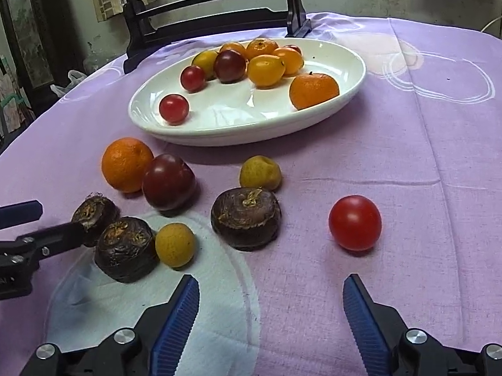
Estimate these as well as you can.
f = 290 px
### Would choosing the orange at (125, 161) be an error if the request was for whichever of the orange at (125, 161) and the red tomato at (355, 222) is further left in the image?
no

### Which side edge, right or left, would the red tomato at (355, 222) leave the frame through if it took the longest horizontal path out?
left

